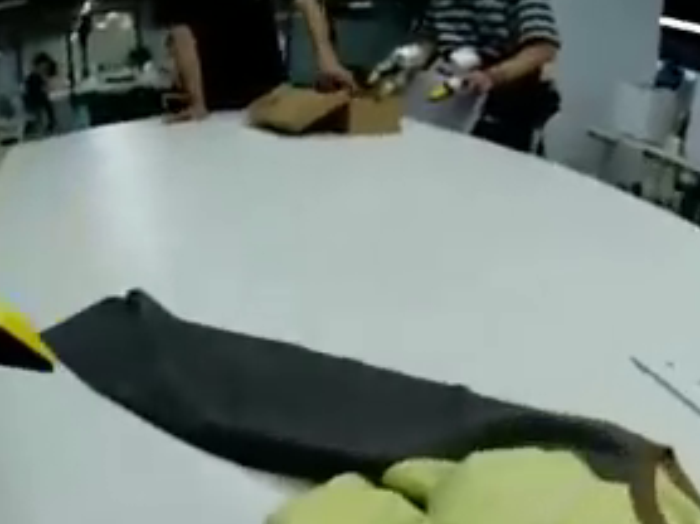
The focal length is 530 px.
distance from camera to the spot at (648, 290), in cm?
Approx. 54.7 cm.
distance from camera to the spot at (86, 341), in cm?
Approx. 37.6 cm.
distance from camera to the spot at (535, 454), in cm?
Approx. 24.7 cm.
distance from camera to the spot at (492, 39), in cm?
Approx. 146.8 cm.
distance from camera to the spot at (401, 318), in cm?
Approx. 43.3 cm.
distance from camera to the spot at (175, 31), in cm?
Approx. 149.7 cm.
